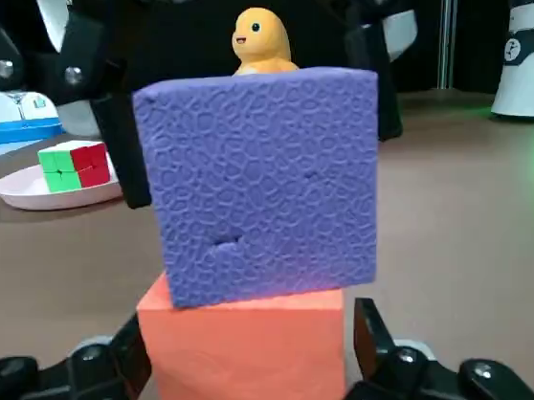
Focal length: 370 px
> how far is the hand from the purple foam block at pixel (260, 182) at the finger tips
8.2 centimetres
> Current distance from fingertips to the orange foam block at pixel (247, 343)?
5.1 centimetres
